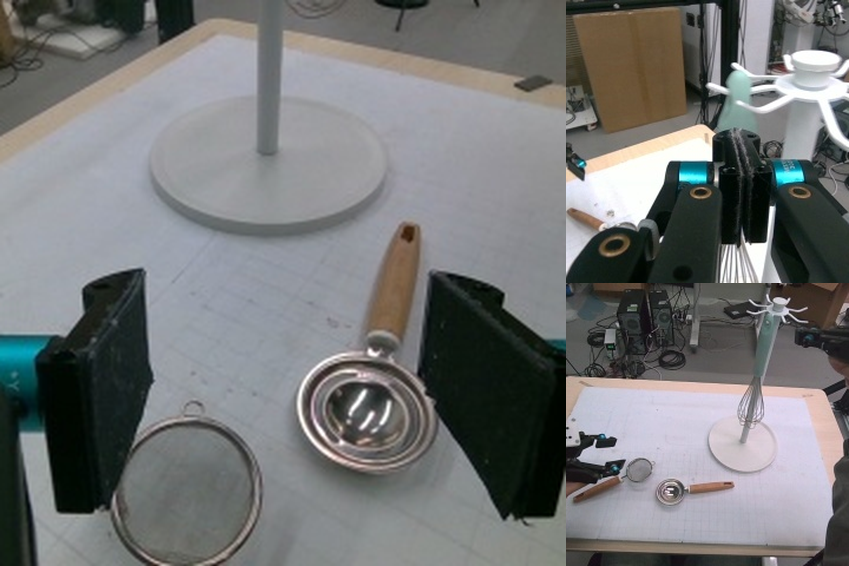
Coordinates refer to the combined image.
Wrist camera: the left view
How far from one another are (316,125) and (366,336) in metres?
0.251

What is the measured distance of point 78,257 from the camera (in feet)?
1.205

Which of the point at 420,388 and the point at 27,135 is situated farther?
the point at 27,135

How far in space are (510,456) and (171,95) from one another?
547 millimetres

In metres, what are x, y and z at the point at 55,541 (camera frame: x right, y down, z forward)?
(-0.108, 0.123, 0.233)

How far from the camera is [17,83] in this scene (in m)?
1.876

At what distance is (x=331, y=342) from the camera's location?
325 mm

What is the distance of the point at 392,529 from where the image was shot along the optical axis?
24.9 centimetres

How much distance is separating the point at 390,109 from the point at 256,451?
39.8 centimetres

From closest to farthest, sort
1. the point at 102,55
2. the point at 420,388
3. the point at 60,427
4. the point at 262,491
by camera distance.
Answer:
the point at 60,427, the point at 262,491, the point at 420,388, the point at 102,55

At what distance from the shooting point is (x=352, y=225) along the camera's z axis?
15.96 inches

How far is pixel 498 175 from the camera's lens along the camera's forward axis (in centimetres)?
46.1

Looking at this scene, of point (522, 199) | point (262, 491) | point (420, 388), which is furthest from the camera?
point (522, 199)

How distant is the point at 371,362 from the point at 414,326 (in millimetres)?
52

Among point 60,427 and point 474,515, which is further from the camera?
point 474,515

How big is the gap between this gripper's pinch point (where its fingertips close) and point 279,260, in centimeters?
26.2

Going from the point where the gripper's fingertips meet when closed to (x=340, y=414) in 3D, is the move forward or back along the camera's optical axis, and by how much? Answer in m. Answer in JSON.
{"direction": "forward", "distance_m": 0.166}

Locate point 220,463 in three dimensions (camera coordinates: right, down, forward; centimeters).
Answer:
(-3.3, 9.4, 26.6)

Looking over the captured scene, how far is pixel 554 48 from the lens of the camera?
2189mm

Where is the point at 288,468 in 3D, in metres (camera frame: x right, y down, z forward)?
(0.002, 0.096, 0.267)

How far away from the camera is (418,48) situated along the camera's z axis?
2168 mm

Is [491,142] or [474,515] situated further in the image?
[491,142]

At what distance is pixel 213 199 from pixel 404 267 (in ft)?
0.514

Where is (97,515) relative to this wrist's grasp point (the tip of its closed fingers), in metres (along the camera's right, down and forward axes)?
(-0.090, 0.107, 0.129)

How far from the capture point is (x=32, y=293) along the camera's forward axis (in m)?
0.341

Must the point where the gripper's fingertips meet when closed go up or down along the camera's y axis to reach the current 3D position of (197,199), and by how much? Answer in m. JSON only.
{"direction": "up", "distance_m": 0.074}

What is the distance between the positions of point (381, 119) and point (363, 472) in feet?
1.219
